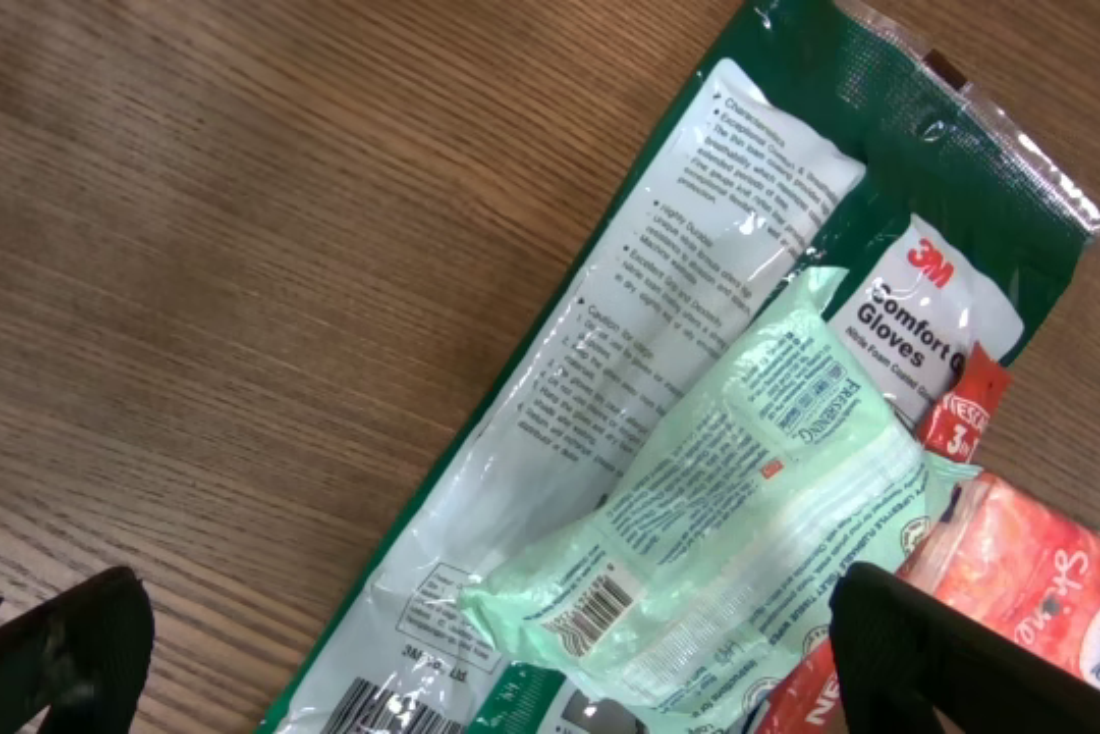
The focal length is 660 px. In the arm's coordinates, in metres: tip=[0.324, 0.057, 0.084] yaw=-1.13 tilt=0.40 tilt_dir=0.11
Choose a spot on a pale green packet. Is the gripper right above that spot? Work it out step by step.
Pale green packet: pixel (663, 600)
Where the gripper would land: (446, 463)
Error right in the image ≈ 0.051 m
Error up in the image ≈ -0.027 m
Image right, in the arm's axes = (cos(yaw), sin(yaw)) = (cos(-1.13), sin(-1.13)) = (0.427, -0.904)
Image up, in the arm's axes = (-sin(yaw), cos(yaw)) = (0.904, 0.427)
Move = error right × image right + error up × image up = 0.051 × (0.427, -0.904) + (-0.027) × (0.904, 0.427) = (-0.003, -0.058) m
Goal = tip + move = (0.324, 0.057) + (-0.003, -0.058) = (0.321, -0.001) m
Distance to move = √((-0.003)² + (-0.058)²) = 0.058 m
Lined up (within 0.02 m)? 0.058 ≥ 0.02, so no
